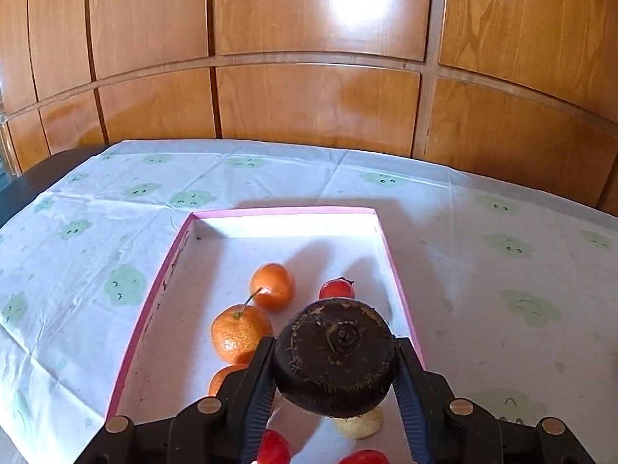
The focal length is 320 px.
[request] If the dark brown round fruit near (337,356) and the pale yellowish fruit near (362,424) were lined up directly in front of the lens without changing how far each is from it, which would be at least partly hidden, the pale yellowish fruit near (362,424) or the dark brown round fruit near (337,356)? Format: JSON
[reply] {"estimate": "the pale yellowish fruit"}
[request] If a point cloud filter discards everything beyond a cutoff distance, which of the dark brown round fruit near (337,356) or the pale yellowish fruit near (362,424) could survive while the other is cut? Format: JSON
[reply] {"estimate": "the dark brown round fruit"}
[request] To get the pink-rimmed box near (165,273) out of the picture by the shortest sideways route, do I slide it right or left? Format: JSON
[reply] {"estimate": "left"}
